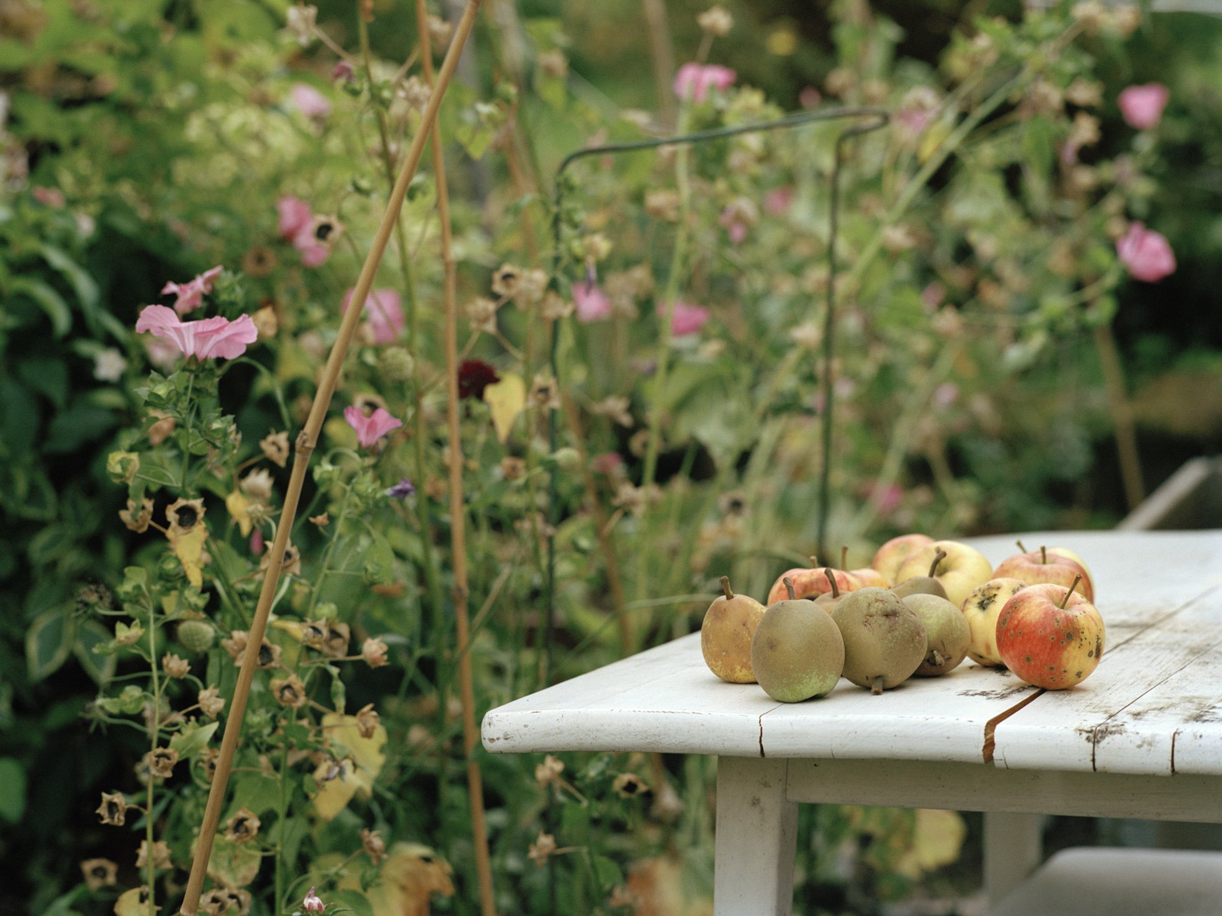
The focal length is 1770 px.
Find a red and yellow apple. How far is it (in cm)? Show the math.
Position in the image: (1050, 637)
Edges: (1001, 610), (1098, 661)
Span in pixels = √((1098 − 1001)² + (661 − 610)²) = 110 px
Actual span ≈ 6.8 cm
Distance = focal length × actual span ÷ span in pixels = 1770 × 6.8 ÷ 110 = 109.4 cm
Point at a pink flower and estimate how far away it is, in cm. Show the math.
Position in the image: (199, 332)
Edges: (136, 321), (253, 342)
Span in pixels = √((253 − 136)² + (342 − 321)²) = 119 px
Actual span ≈ 7.9 cm
Distance = focal length × actual span ÷ span in pixels = 1770 × 7.9 ÷ 119 = 117.5 cm
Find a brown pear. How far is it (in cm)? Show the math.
Position in the image: (730, 634)
Edges: (728, 576), (730, 682)
Span in pixels = √((730 − 728)² + (682 − 576)²) = 106 px
Actual span ≈ 6.9 cm
Distance = focal length × actual span ÷ span in pixels = 1770 × 6.9 ÷ 106 = 115.2 cm
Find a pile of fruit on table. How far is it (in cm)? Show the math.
Position in the image: (909, 622)
Edges: (700, 637), (1093, 607)
Span in pixels = √((1093 − 700)² + (637 − 607)²) = 394 px
Actual span ≈ 25.2 cm
Distance = focal length × actual span ÷ span in pixels = 1770 × 25.2 ÷ 394 = 113.2 cm
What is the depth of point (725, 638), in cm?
116.8
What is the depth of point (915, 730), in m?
1.040
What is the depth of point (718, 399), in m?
2.004
